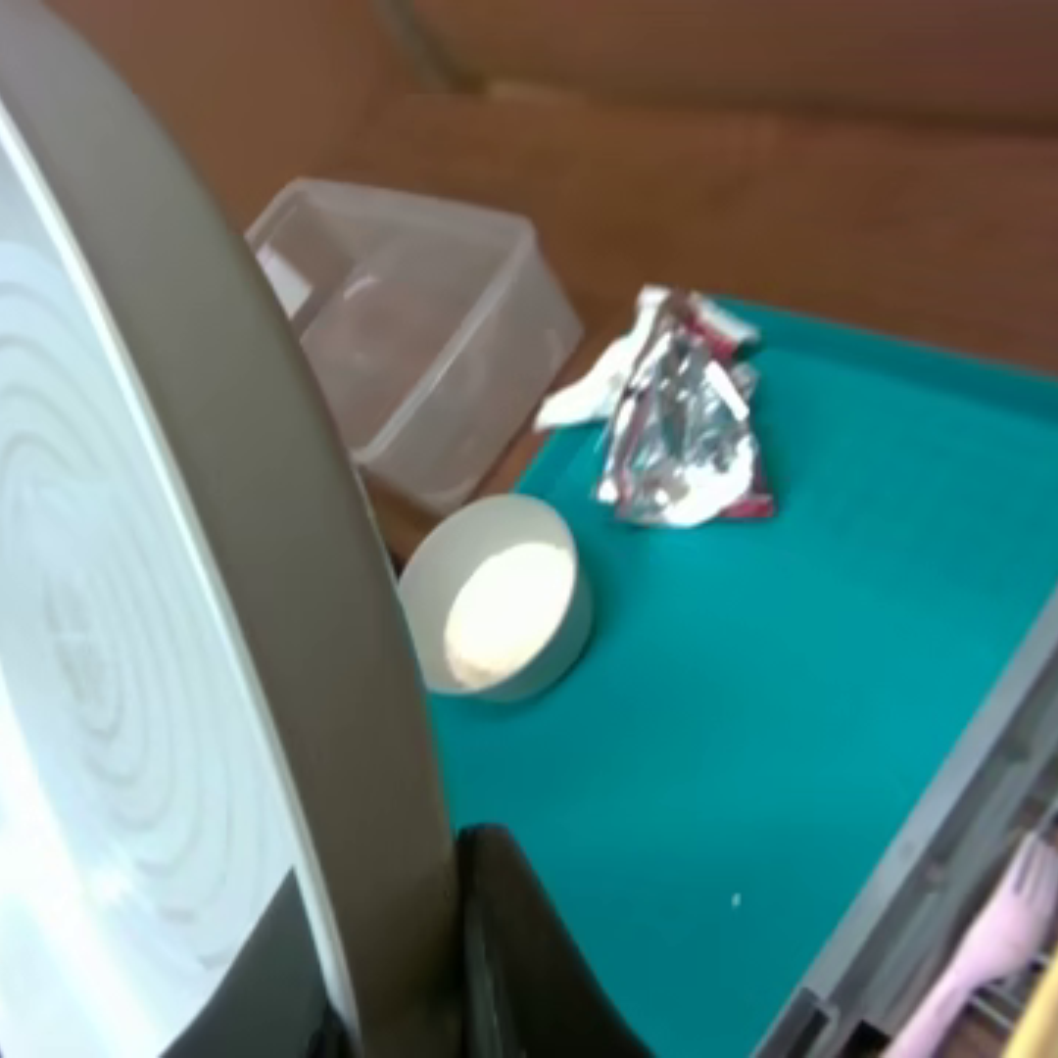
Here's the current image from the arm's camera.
The longest visible dimension of the foil wrapper near (686, 480) is 12.1 cm.
The range from the camera to the foil wrapper near (686, 480) is 51.3 cm.
For the foil wrapper near (686, 480), the width is 7.4 cm.
In camera coordinates, the small bowl has a depth of 56.4 cm.
